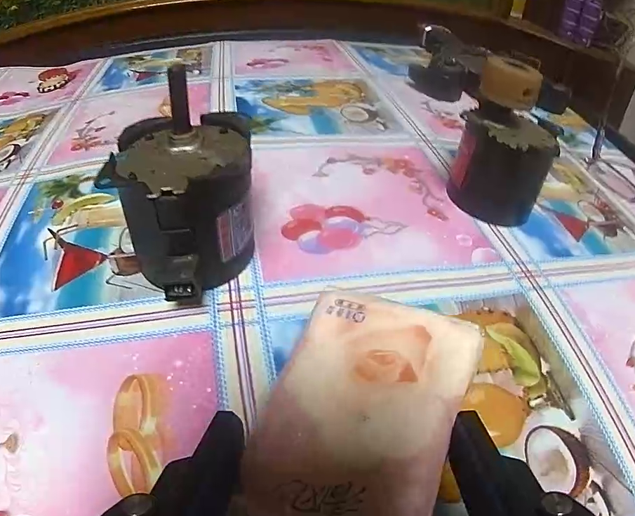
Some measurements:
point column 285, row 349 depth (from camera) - 6.7 inches
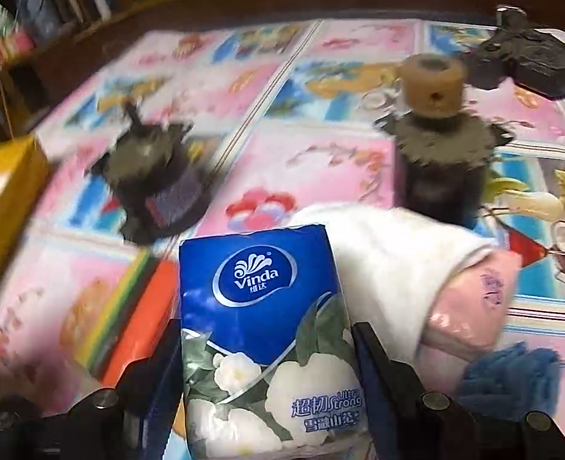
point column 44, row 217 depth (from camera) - 11.8 inches
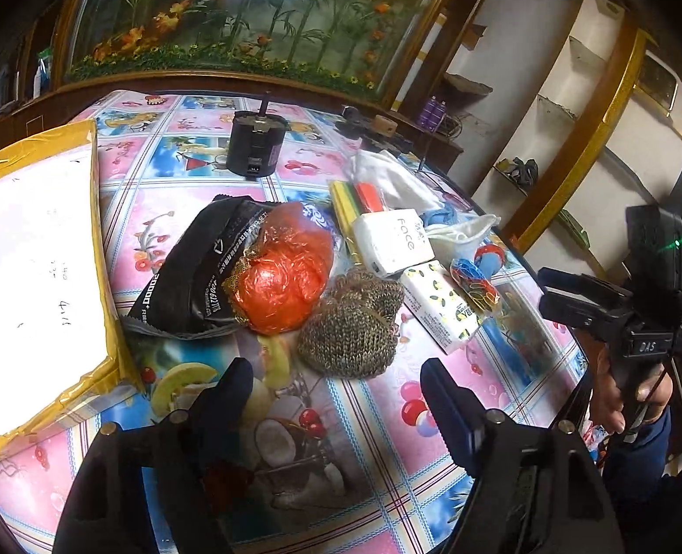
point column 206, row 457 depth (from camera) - 2.3 inches
